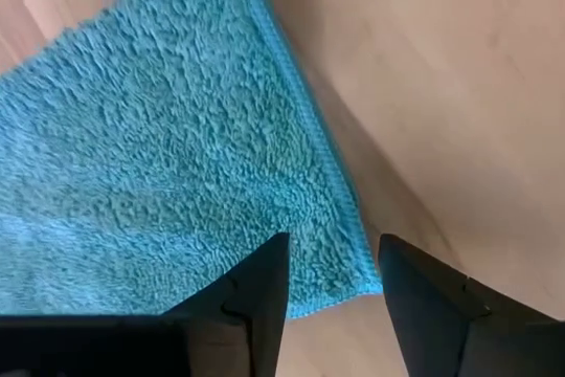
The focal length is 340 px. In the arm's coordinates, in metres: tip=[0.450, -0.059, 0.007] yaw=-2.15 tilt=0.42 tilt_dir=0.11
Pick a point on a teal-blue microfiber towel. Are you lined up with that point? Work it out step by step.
Teal-blue microfiber towel: at (155, 158)
Where the gripper would land: (348, 243)
Error right in the image ≈ -0.081 m
Error up in the image ≈ 0.032 m
Image right, in the arm's axes = (cos(yaw), sin(yaw)) = (cos(-2.15), sin(-2.15)) = (-0.547, -0.837)
Image up, in the arm's axes = (-sin(yaw), cos(yaw)) = (0.837, -0.547)
Move = error right * image right + error up * image up = -0.081 * (-0.547, -0.837) + 0.032 * (0.837, -0.547) = (0.071, 0.050) m
Goal = tip + move = (0.450, -0.059) + (0.071, 0.050) = (0.521, -0.009) m
Length of the move = sqrt(0.071^2 + 0.050^2) = 0.087 m
Lined up (within 0.02 m)? 0.087 >= 0.02, so no
